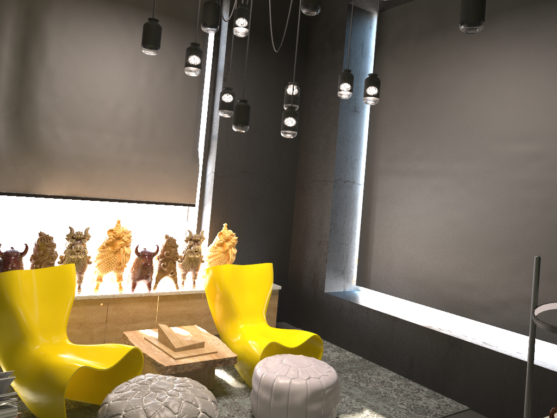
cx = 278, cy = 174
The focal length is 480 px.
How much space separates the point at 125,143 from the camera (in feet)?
16.0

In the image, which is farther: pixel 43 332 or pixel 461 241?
pixel 461 241

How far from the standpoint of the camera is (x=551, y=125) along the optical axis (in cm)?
383

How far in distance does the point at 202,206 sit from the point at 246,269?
4.34 ft

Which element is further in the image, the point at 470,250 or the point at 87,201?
the point at 87,201

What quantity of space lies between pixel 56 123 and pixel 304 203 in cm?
278

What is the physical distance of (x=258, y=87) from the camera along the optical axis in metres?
5.50

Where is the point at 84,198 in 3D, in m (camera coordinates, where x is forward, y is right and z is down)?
(4.66, -1.88, 0.24)

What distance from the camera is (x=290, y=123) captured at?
11.7ft

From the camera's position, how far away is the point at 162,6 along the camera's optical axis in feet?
16.6

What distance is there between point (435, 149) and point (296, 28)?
228 cm

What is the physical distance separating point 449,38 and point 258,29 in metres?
2.08

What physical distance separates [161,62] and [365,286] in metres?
3.27

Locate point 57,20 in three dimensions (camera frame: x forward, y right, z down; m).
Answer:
(4.48, -2.06, -1.43)

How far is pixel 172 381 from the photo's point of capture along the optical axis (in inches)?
112

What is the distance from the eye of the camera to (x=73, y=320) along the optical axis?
13.3 feet

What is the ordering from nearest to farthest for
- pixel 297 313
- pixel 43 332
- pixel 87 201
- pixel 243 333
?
pixel 43 332 < pixel 243 333 < pixel 87 201 < pixel 297 313

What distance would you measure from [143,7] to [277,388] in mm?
3881

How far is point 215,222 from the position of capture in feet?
17.1

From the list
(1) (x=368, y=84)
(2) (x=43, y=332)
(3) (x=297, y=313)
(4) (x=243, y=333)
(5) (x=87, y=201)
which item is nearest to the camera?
(2) (x=43, y=332)

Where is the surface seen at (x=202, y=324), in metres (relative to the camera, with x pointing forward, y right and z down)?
(4.72, -0.75, 1.48)

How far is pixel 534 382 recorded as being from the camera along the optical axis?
3344 mm

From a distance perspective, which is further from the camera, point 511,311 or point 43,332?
point 511,311
